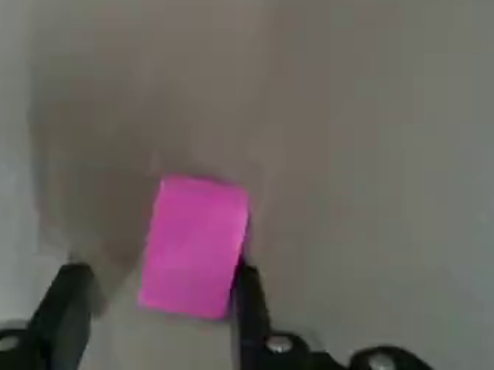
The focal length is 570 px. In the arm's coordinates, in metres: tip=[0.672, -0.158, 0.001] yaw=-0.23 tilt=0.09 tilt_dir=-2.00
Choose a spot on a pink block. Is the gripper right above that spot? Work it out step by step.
Pink block: pixel (192, 246)
Where the gripper would land: (161, 293)
Offset right in the image: about 0.009 m
Offset up in the image: about 0.020 m
Image right, in the arm's axes = (cos(yaw), sin(yaw)) = (cos(-0.23), sin(-0.23)) = (0.974, -0.228)
Image up, in the arm's axes = (-sin(yaw), cos(yaw)) = (0.228, 0.974)
Move = offset right * image right + offset up * image up = 0.009 * (0.974, -0.228) + 0.020 * (0.228, 0.974) = (0.013, 0.017) m
Target = tip + move = (0.672, -0.158) + (0.013, 0.017) = (0.685, -0.141) m
Distance to move = sqrt(0.013^2 + 0.017^2) = 0.021 m
Lined up (within 0.02 m)? 0.021 >= 0.02, so no
